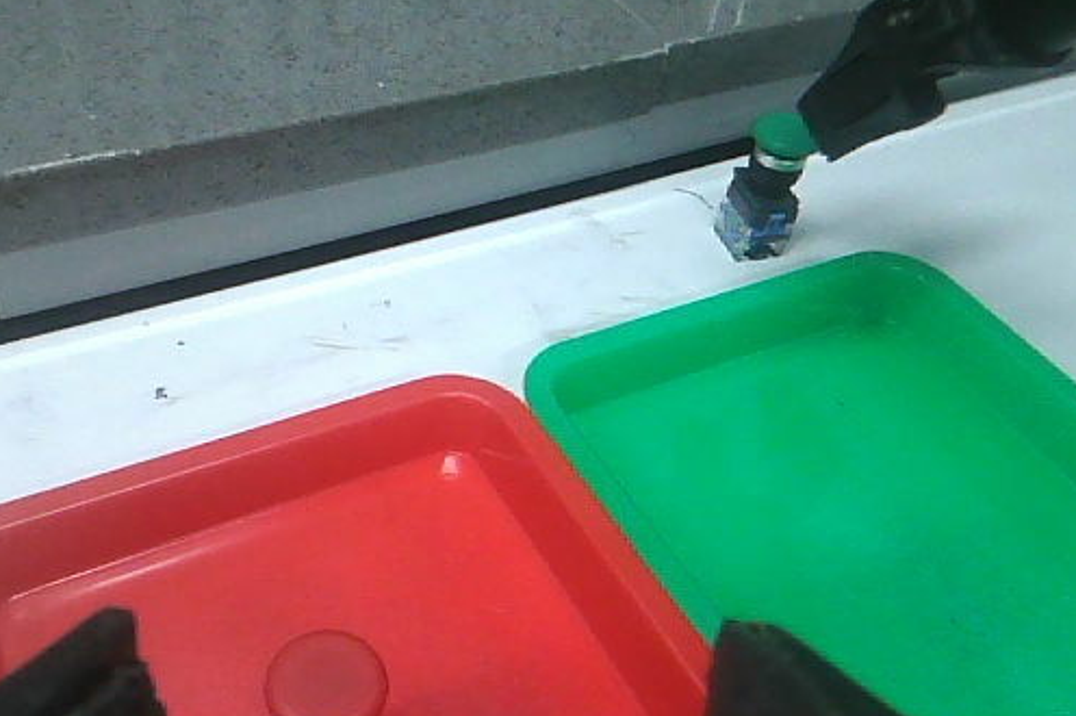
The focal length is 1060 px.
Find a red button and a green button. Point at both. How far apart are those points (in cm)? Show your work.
Red button: pixel (326, 680), depth ≈ 32.7 cm
Green button: pixel (784, 135), depth ≈ 57.3 cm
Difference across the image ≈ 32.3 cm
Depth difference = 57.3 − 32.7 = 24.6 cm
Distance = √(difference across the image² + depth difference²) = √(32.3² + 24.6²) = 40.6 cm
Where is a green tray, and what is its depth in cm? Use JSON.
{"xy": [838, 456], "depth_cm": 51.6}
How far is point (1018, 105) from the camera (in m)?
0.772
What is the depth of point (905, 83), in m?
0.446
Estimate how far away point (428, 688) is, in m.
0.412
